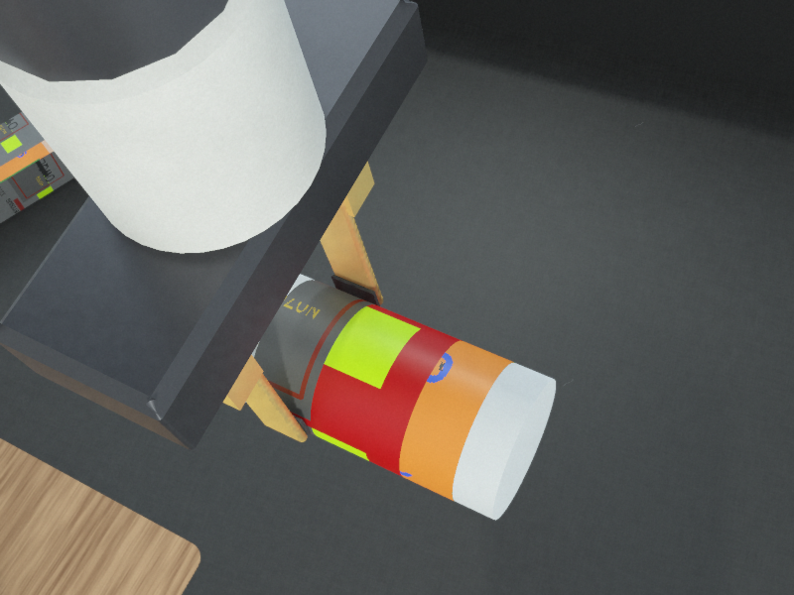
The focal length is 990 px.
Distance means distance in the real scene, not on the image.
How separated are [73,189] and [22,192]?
3.5cm

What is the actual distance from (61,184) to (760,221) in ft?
1.59

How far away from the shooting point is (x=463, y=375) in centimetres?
33.0

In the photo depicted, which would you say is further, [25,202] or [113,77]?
[25,202]

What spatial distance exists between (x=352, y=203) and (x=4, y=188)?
43.4cm

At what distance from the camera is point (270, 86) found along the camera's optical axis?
201 mm

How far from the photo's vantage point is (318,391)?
340 mm

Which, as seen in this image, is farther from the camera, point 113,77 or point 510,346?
point 510,346

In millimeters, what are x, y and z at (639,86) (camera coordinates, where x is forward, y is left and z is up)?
(719, -177, 154)

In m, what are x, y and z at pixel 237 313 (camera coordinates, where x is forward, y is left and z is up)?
(0.234, 0.038, -0.004)

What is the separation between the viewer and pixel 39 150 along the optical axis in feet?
2.18

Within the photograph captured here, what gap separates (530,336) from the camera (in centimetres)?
63.5

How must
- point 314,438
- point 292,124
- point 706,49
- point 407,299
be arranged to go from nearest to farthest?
point 292,124
point 314,438
point 407,299
point 706,49

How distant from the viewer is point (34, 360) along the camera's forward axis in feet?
0.77

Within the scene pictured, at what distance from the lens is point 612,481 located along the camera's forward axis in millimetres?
592

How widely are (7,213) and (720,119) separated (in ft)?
1.65

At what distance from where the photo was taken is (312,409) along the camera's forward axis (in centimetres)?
34.3

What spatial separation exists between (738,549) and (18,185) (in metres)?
0.51

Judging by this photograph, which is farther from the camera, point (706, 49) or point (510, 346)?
point (706, 49)

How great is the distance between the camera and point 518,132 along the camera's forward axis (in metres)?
0.70

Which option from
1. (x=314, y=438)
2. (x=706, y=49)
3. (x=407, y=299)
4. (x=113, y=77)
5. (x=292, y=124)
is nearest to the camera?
(x=113, y=77)

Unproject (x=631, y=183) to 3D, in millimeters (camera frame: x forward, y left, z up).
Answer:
(683, -162, 79)

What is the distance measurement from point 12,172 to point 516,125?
348 millimetres
